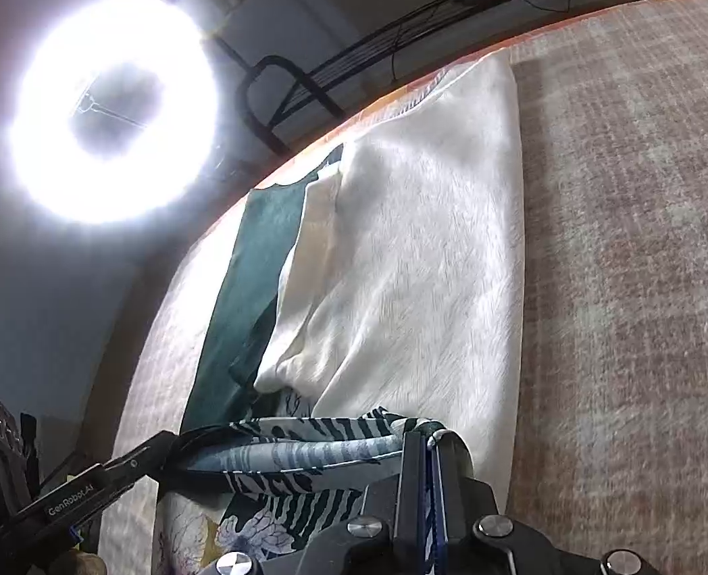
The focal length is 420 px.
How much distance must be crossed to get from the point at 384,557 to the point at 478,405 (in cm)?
7.4

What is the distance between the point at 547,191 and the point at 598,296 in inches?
2.43

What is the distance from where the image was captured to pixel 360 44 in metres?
0.980

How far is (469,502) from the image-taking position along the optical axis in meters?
0.079

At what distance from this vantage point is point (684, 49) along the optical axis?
151 millimetres

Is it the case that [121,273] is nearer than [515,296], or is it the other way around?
[515,296]

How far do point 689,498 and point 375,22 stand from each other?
4.571ft

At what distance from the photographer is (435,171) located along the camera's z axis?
228mm

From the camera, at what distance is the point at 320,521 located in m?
0.147

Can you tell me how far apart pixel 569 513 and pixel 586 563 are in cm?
4.1

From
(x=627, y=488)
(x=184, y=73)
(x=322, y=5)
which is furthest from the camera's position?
(x=322, y=5)

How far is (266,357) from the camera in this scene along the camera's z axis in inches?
8.78

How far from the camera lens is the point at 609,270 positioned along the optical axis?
0.125 meters

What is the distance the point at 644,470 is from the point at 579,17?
32.0 centimetres

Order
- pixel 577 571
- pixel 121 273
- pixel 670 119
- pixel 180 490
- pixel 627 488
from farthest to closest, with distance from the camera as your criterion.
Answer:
pixel 121 273, pixel 180 490, pixel 670 119, pixel 627 488, pixel 577 571

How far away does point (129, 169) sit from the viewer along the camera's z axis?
47.1cm

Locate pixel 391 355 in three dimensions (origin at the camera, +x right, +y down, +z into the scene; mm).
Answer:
(16, 28, 172)

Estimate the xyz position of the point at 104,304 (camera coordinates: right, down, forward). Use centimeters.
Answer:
(-158.7, 5.8, 229.6)

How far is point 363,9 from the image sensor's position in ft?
3.623

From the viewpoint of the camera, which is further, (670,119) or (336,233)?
(336,233)

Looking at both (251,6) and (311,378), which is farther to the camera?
(251,6)

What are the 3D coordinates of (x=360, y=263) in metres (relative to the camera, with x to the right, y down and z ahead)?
(0.003, -0.013, 0.227)

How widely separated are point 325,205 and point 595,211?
0.177 m
